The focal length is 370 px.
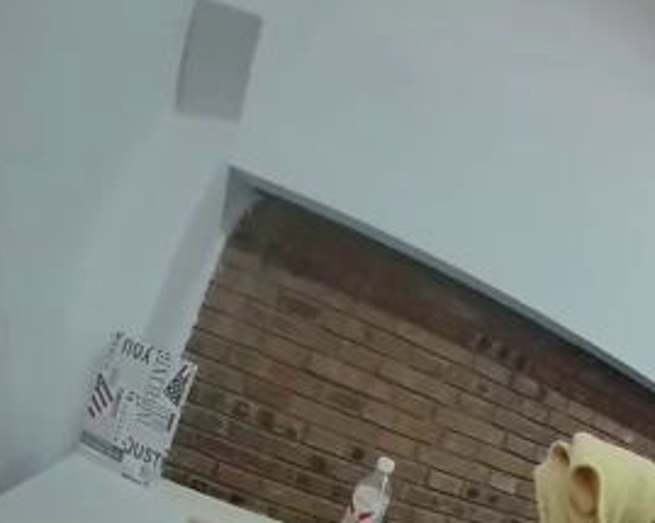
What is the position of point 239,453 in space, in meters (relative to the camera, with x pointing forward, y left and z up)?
(0.846, 0.239, -0.471)

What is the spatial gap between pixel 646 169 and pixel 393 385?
40.27 inches

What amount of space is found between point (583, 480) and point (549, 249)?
2.815ft

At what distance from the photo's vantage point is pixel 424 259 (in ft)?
2.845

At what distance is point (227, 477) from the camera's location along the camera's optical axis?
2.724ft

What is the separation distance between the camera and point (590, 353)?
95.2 centimetres

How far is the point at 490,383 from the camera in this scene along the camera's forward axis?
0.917 metres

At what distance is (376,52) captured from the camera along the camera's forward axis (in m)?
0.908

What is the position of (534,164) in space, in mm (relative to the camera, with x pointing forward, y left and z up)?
(883, -513, 276)

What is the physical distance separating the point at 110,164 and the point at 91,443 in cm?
52.0

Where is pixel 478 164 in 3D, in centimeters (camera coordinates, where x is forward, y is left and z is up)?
(87.1, -35.3, 25.0)

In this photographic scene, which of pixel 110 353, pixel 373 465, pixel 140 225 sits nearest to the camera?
pixel 110 353

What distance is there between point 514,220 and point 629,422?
33.17 inches

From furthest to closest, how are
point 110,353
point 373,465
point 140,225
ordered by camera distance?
point 373,465 → point 140,225 → point 110,353

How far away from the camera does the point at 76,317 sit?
67.8 centimetres

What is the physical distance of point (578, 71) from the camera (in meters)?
0.957

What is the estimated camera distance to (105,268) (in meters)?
0.730

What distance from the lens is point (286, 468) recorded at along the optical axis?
0.842 meters

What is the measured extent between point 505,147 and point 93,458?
1.148 metres

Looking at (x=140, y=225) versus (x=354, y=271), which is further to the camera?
(x=354, y=271)

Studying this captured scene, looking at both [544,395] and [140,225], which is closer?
[140,225]

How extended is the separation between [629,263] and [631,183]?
0.249m
